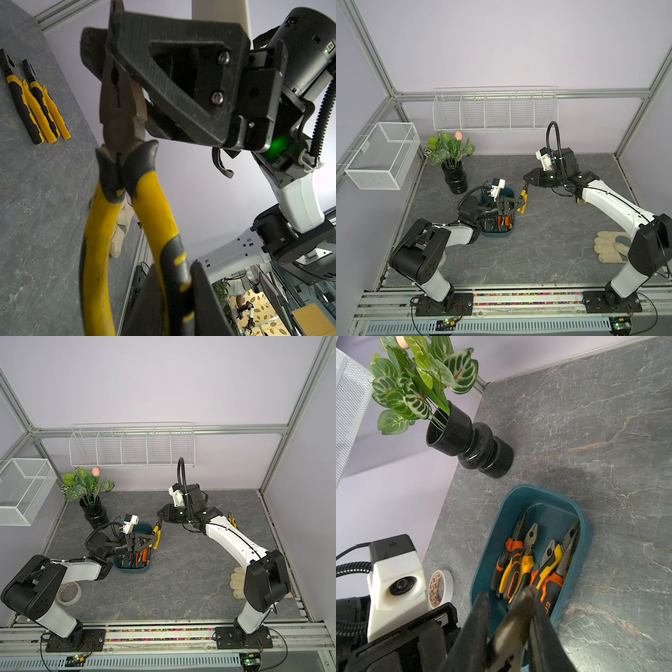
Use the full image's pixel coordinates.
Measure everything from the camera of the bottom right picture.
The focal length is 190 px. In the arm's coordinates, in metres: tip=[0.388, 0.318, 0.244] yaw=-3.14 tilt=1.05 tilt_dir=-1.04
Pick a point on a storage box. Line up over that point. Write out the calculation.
Storage box: at (525, 498)
Spot straight below the gripper: (619, 591)
Error right in the picture ~ -0.120 m
Error up in the picture ~ 0.146 m
Picture right, in the arm's axes = (cos(yaw), sin(yaw)) = (cos(-3.14), sin(-3.14)) = (-1.000, -0.002)
Picture up, in the arm's axes = (-sin(yaw), cos(yaw)) = (0.002, -1.000)
Move = error right * picture right + error up * picture up = -0.120 * (-1.000, -0.002) + 0.146 * (0.002, -1.000) = (0.120, -0.146) m
New position = tip + move = (0.388, 0.318) + (0.120, -0.146) = (0.508, 0.172) m
Length of the move = sqrt(0.120**2 + (-0.146)**2) = 0.189 m
Lined up before the move (within 0.02 m)? 0.189 >= 0.02, so no
